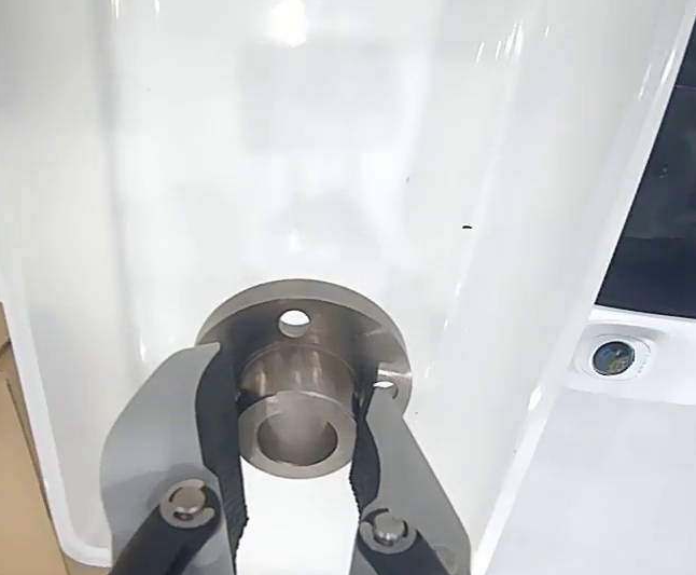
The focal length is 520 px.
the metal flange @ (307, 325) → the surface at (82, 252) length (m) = 0.19
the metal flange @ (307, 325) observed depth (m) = 0.13
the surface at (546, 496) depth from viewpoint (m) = 1.19
